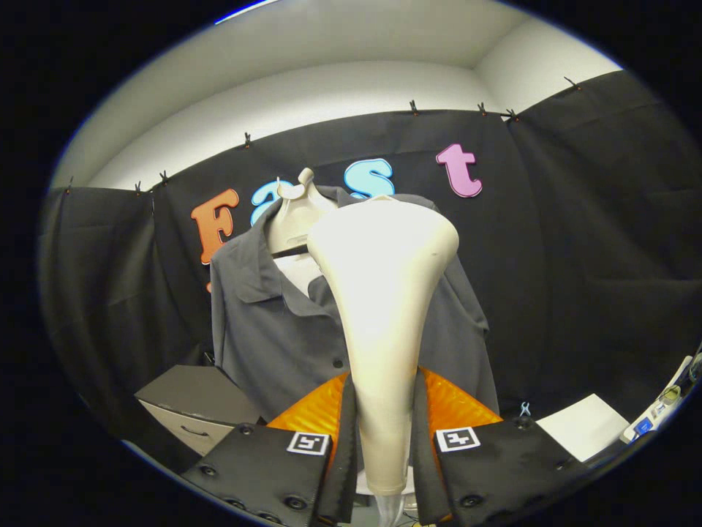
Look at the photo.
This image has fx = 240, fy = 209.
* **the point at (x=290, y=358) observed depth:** 346 mm.
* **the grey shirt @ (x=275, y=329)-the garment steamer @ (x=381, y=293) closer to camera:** The garment steamer.
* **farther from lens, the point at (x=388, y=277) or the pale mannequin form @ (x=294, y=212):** The pale mannequin form @ (x=294, y=212).
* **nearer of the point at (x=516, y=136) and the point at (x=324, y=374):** The point at (x=324, y=374).
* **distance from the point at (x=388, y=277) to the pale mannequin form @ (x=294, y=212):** 295 mm.
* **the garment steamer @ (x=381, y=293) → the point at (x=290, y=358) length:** 298 mm.
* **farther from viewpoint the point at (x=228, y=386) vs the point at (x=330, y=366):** The point at (x=228, y=386).
